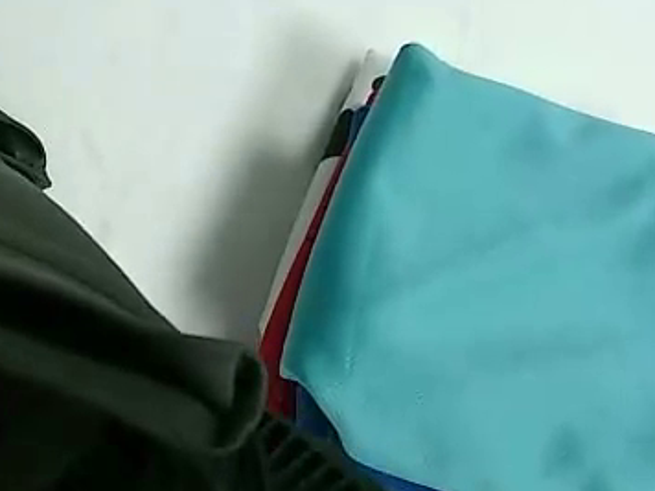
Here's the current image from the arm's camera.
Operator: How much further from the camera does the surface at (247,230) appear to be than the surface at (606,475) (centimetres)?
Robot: 6.6
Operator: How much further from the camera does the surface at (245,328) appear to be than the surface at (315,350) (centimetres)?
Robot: 6.8
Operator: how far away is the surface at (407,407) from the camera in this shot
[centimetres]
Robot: 22.9
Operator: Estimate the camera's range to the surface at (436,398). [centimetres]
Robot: 23.2
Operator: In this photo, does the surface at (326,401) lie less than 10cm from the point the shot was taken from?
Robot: nope
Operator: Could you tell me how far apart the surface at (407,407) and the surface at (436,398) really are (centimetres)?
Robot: 0.9
